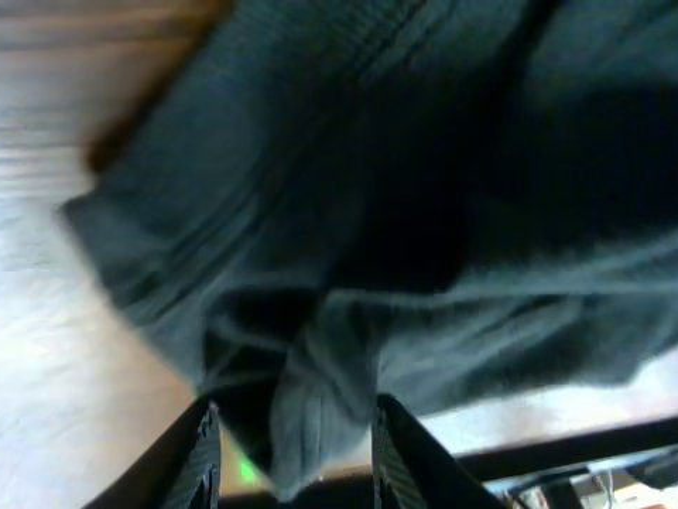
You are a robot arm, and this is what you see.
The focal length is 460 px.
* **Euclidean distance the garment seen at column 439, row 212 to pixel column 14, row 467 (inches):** 7.6
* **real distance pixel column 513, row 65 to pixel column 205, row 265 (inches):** 2.7
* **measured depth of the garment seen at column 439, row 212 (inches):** 4.0
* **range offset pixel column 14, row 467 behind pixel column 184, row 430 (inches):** 3.9
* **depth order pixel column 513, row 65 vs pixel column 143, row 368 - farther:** pixel column 143, row 368
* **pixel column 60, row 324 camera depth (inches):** 4.1
